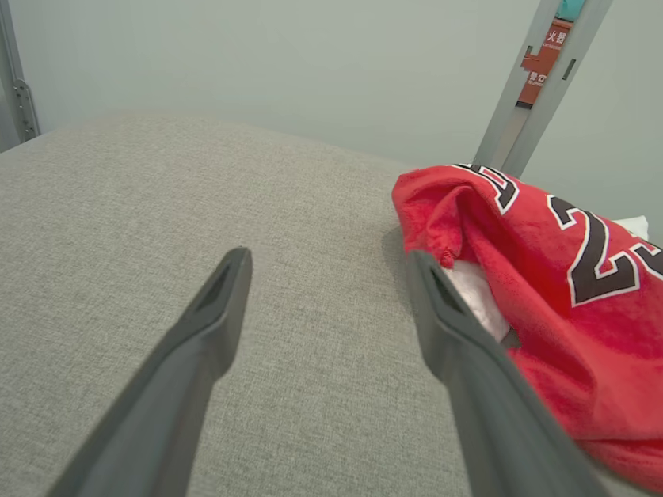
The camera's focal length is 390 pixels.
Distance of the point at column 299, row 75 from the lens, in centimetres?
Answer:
approx. 71 centimetres
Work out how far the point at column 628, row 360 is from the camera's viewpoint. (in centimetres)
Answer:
approx. 25 centimetres
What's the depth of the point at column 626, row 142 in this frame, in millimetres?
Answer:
approx. 693 millimetres
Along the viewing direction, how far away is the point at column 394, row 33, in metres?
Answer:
approx. 0.65 metres
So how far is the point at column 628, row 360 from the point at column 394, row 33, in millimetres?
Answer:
approx. 601 millimetres
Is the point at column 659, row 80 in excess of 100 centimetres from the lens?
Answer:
nope
